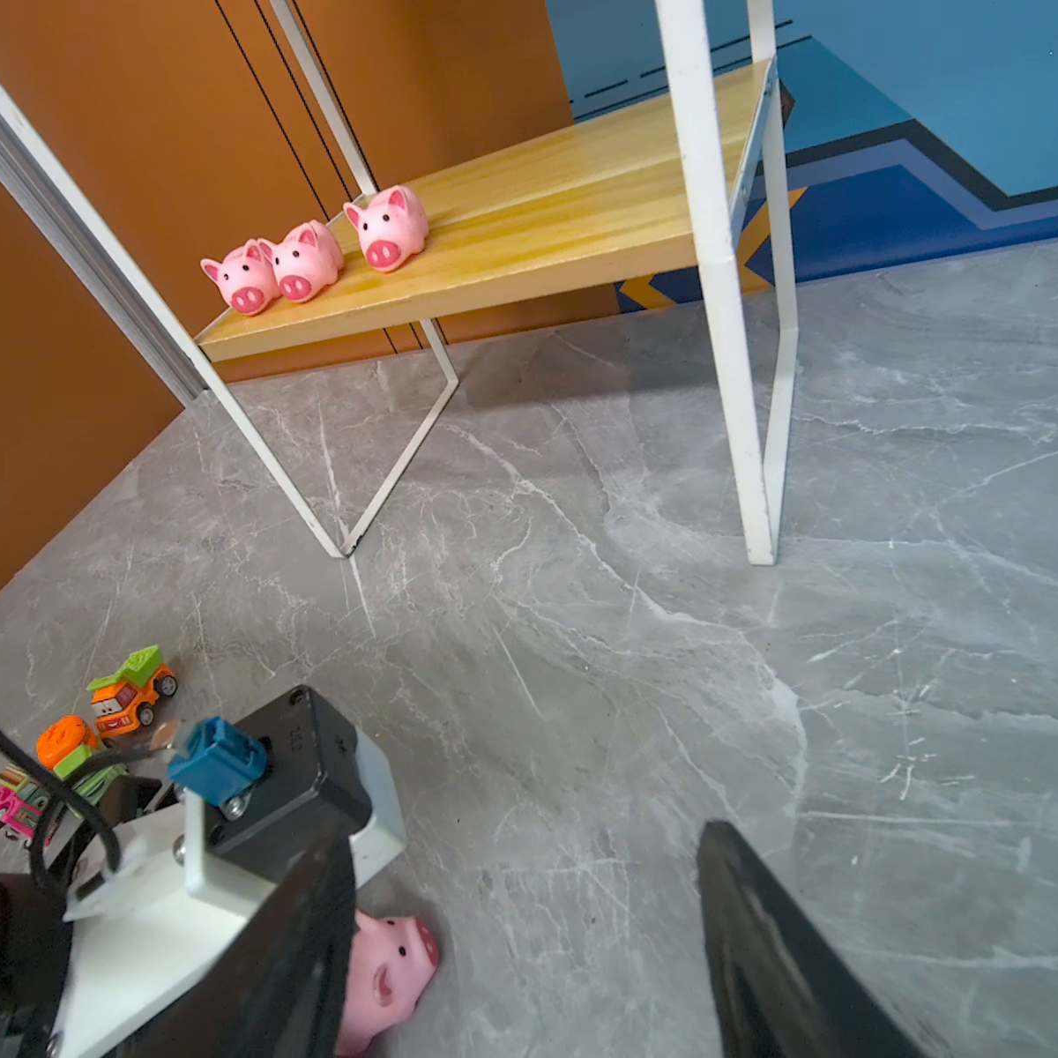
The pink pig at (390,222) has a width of 0.034 m.
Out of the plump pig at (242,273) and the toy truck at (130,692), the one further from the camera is the toy truck.
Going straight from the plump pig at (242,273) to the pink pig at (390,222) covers 0.094 m.
